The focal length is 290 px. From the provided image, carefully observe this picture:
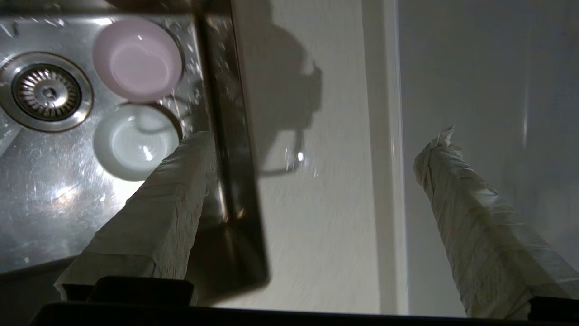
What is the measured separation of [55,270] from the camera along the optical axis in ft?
1.542

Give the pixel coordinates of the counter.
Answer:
(325, 218)

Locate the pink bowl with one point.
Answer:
[137, 59]

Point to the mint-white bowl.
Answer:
(133, 142)
